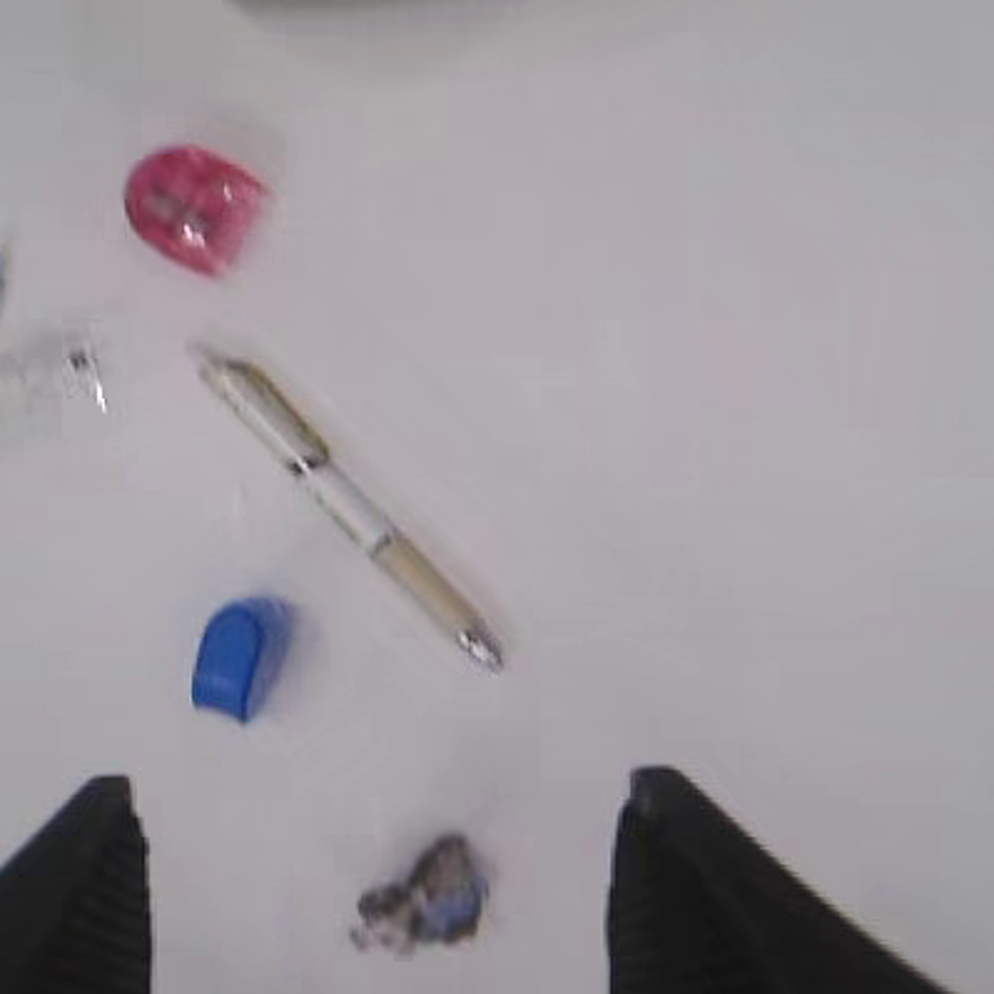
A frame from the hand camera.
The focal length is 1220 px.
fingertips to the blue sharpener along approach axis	220 mm
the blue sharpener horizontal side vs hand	left
